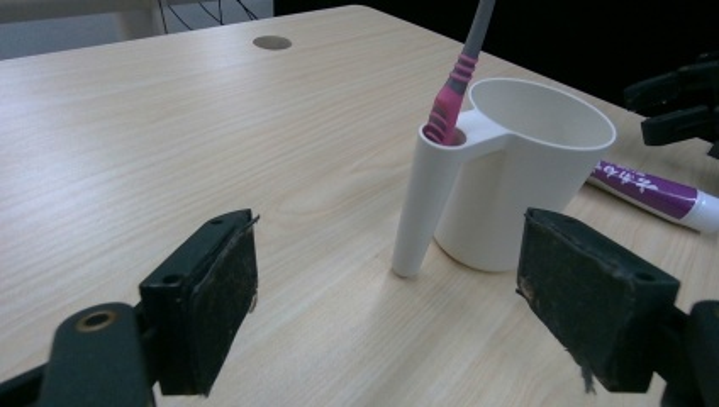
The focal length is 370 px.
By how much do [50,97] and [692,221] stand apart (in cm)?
53.8

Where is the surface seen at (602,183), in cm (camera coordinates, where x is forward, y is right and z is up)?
(30.0, 20.0, 1.6)

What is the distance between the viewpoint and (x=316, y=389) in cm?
16.8

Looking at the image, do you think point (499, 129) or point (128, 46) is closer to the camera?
point (499, 129)

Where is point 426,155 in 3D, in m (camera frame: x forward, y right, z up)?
(0.157, 0.028, 0.021)

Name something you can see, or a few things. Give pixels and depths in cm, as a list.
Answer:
- cup (526, 170): 17.6 cm

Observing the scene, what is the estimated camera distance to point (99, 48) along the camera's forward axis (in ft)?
1.326

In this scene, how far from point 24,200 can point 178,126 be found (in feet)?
0.390

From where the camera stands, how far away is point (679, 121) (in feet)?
0.945

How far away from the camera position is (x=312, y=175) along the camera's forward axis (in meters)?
0.283

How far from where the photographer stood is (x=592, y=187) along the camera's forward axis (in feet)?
1.046

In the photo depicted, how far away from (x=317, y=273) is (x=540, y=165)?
0.132m

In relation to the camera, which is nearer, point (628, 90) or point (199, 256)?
point (199, 256)

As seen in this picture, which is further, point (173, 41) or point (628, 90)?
point (173, 41)

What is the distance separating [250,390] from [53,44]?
2.223m

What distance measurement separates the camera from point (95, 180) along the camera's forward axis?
251 mm

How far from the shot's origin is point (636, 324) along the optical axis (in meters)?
0.063

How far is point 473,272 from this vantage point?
0.760 feet
